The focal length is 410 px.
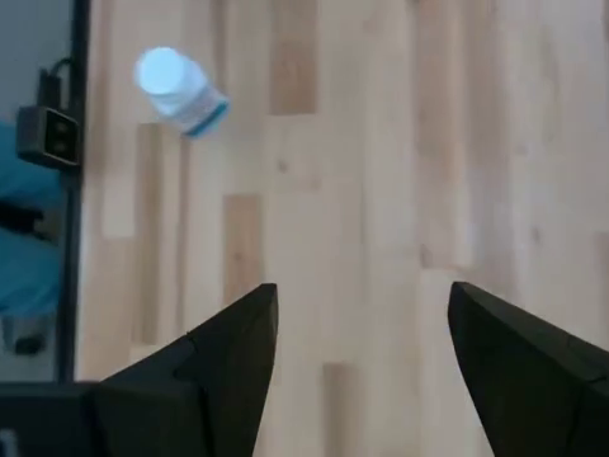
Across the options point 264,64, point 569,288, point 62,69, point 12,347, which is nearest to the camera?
point 569,288

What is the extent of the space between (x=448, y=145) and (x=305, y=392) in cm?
25.3

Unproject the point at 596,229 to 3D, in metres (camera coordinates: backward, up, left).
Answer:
(-0.334, 0.000, -0.250)

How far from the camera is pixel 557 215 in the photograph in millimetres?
340

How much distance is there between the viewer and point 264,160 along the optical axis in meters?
0.385

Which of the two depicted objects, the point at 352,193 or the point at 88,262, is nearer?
the point at 352,193

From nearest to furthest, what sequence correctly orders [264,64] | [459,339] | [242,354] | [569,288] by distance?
[242,354] < [459,339] < [569,288] < [264,64]

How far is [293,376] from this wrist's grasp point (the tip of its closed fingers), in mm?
274

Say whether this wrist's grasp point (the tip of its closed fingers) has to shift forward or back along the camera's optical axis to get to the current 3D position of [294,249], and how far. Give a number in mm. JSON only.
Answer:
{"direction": "forward", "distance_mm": 263}

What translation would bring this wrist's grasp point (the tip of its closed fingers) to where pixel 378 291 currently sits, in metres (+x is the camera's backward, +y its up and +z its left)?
(-0.247, -0.035, -0.049)

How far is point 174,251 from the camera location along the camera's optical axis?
0.387 meters

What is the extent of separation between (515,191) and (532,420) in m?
0.323

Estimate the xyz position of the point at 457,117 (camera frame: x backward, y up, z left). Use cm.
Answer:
(-36.3, 10.0, -13.8)

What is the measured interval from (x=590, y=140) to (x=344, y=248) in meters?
0.236

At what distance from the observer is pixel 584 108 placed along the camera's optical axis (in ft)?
1.141

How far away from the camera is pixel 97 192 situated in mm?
406

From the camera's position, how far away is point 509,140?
0.354 metres

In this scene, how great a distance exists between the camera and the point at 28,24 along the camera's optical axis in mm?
1269

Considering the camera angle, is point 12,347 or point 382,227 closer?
point 382,227

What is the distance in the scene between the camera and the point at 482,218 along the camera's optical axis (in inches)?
13.76

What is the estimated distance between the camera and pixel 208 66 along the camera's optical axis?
0.404m

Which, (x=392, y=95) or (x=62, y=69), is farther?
(x=62, y=69)

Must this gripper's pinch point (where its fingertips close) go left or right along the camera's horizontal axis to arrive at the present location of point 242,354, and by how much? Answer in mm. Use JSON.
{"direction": "left", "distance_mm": 28}

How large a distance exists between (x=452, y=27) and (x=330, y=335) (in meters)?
0.304

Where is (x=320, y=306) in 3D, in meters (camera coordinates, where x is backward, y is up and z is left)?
(-0.362, -0.069, -0.015)

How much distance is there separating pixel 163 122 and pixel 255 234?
14.4cm

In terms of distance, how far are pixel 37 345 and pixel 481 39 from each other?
1.195m
